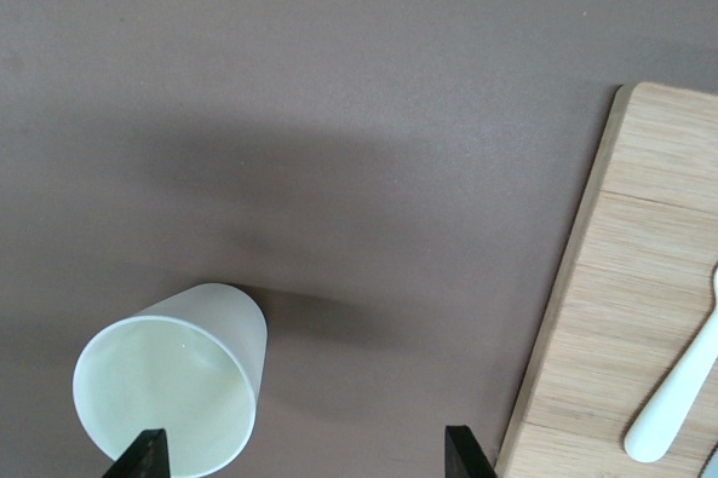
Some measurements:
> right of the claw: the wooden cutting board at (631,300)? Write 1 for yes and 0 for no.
1
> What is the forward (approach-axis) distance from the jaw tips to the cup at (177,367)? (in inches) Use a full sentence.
Only counting the approach direction, the cup at (177,367) is forward of the fingertip plane by 3.6 inches.
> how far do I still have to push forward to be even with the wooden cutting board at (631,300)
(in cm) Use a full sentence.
The fingertips would come level with the wooden cutting board at (631,300) after a forward move of 7.6 centimeters.
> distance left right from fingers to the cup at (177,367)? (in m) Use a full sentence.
To be in line with the cup at (177,367), the fingertips should slide 0.076 meters to the left.
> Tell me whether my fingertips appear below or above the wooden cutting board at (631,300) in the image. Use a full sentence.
The fingertips appear below the wooden cutting board at (631,300) in the image.
